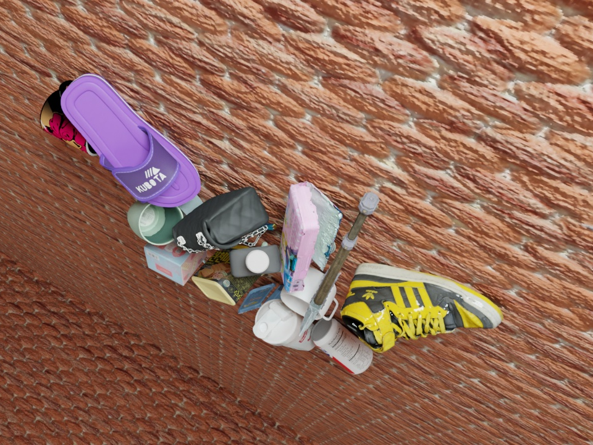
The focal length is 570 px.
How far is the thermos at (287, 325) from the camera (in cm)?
123.3
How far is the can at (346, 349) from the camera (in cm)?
123.2
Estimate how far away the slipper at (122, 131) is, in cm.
90.0
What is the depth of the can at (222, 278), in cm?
115.8
